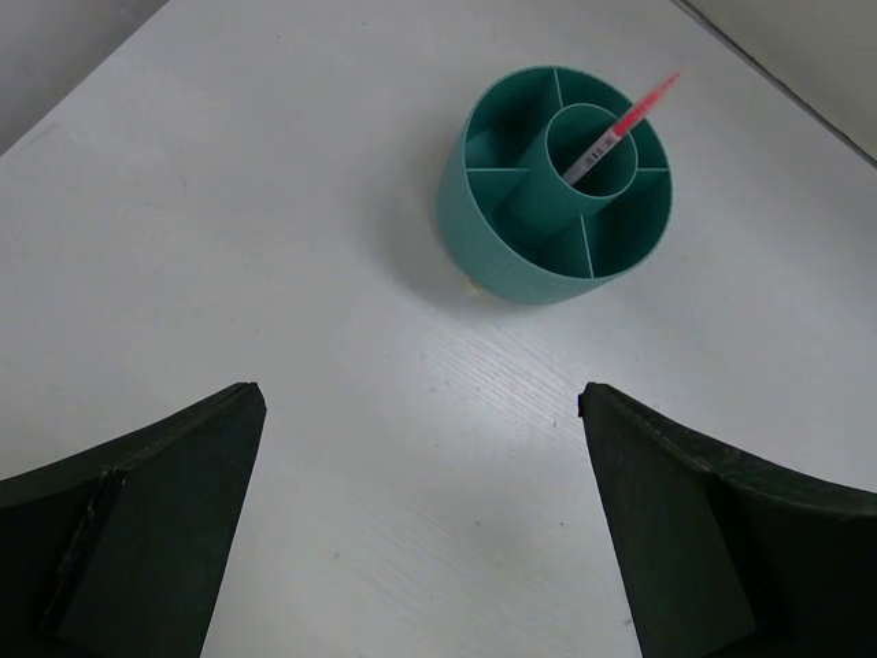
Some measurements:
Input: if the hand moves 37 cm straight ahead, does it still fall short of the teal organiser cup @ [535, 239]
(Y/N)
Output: N
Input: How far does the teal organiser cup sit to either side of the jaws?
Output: right 7.1 cm
